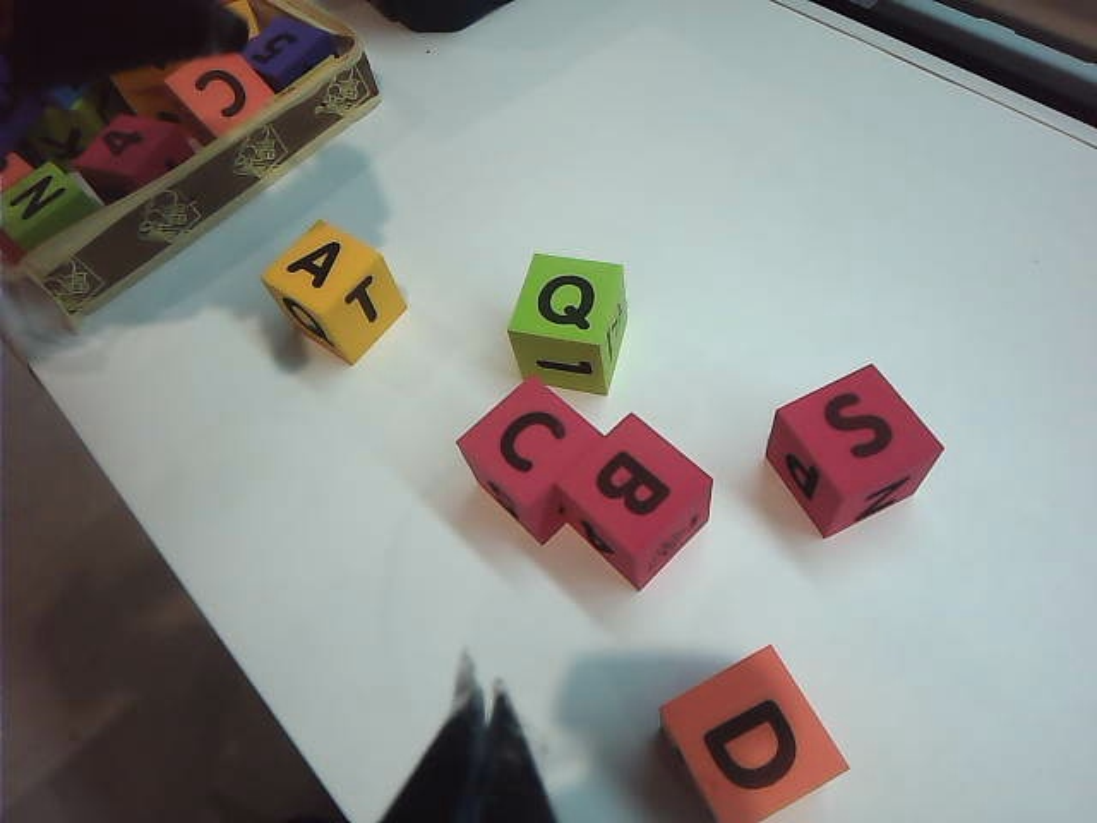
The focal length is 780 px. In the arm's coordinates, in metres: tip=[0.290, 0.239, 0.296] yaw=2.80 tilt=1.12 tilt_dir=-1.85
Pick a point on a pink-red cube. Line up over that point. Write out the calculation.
Pink-red cube: at (638, 498)
Where the gripper would land: below the picture
Gap right in the picture ≈ 0.016 m
Gap up in the picture ≈ 0.132 m
Picture right, in the arm's axes = (cos(yaw), sin(yaw)) = (cos(2.80), sin(2.80)) = (-0.942, 0.335)
Picture up, in the arm's axes = (-sin(yaw), cos(yaw)) = (-0.335, -0.942)
Move = gap right * picture right + gap up * picture up = 0.016 * (-0.942, 0.335) + 0.132 * (-0.335, -0.942) = (-0.059, -0.119) m
Goal = tip + move = (0.290, 0.239) + (-0.059, -0.119) = (0.231, 0.120) m
Length of the move = sqrt((-0.059)^2 + (-0.119)^2) = 0.133 m
Lined up already (within 0.02 m)? 0.133 >= 0.02, so no
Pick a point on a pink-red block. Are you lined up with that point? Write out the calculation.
Pink-red block: at (851, 450)
Where the gripper would land: below the picture
Gap right in the picture ≈ 0.109 m
Gap up in the picture ≈ 0.151 m
Picture right, in the arm's axes = (cos(yaw), sin(yaw)) = (cos(2.80), sin(2.80)) = (-0.942, 0.335)
Picture up, in the arm's axes = (-sin(yaw), cos(yaw)) = (-0.335, -0.942)
Move = gap right * picture right + gap up * picture up = 0.109 * (-0.942, 0.335) + 0.151 * (-0.335, -0.942) = (-0.153, -0.106) m
Goal = tip + move = (0.290, 0.239) + (-0.153, -0.106) = (0.137, 0.133) m
Length of the move = sqrt((-0.153)^2 + (-0.106)^2) = 0.186 m
Lined up (within 0.02 m)? 0.186 >= 0.02, so no
